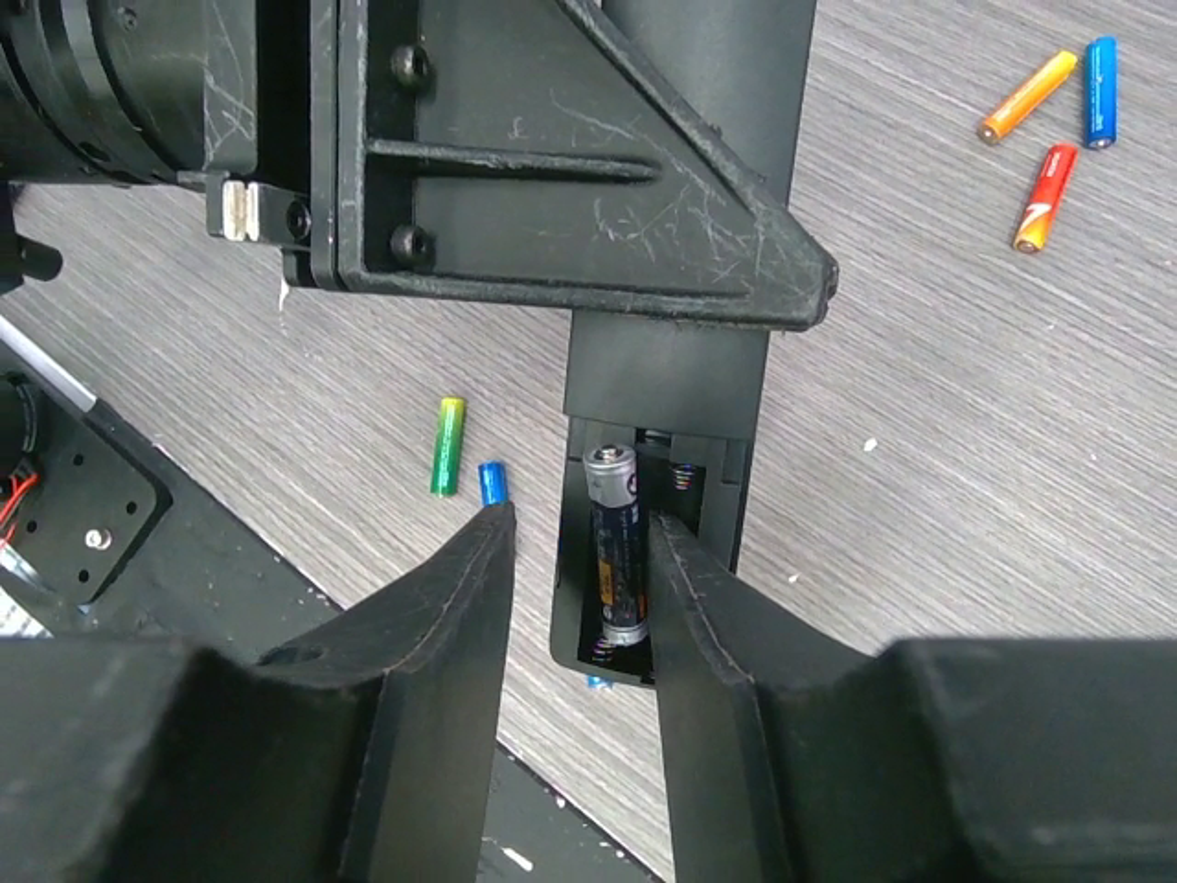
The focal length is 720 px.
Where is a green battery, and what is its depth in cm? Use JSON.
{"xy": [451, 422], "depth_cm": 31.4}
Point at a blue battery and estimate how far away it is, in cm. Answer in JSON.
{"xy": [1100, 54], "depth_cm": 28.1}
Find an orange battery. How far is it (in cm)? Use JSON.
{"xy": [1052, 74], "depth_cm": 28.3}
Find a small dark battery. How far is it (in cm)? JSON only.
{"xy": [611, 468], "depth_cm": 13.5}
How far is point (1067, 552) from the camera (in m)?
0.27
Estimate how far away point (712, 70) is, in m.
0.12
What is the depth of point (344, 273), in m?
0.12
